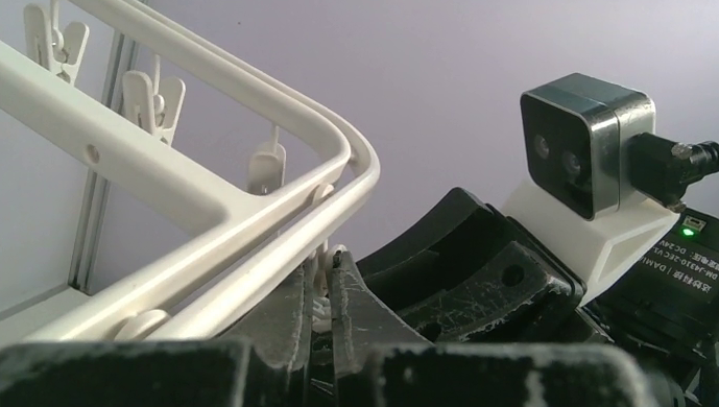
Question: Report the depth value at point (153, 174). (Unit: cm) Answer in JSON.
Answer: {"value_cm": 13}

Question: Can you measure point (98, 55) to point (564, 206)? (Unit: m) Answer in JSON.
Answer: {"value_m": 0.78}

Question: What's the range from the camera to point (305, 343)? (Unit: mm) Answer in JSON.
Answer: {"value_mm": 76}

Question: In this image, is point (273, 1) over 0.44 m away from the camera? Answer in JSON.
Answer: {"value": true}

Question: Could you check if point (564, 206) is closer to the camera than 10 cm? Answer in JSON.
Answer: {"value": false}

